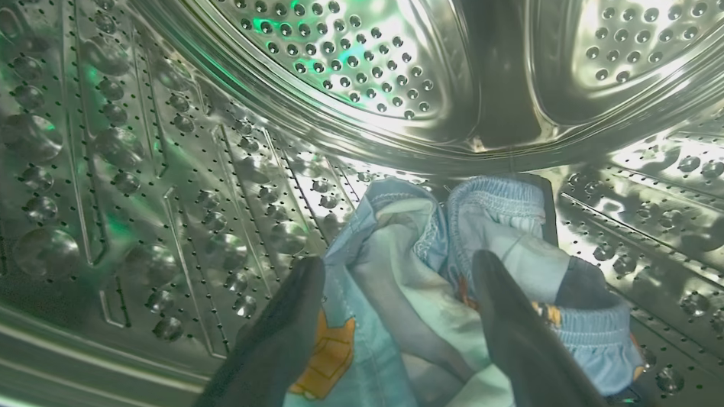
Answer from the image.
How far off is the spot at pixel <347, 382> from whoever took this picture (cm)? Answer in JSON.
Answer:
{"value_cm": 13.0}
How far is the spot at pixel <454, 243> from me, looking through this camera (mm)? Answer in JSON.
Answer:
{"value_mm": 168}
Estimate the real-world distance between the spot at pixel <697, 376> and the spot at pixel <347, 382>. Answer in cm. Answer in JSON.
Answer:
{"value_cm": 17.6}
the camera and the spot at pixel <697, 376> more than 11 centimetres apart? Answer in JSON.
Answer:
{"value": true}
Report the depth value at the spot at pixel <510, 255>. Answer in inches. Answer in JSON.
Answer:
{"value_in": 6.3}
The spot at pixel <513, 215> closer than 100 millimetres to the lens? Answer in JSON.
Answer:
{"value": false}
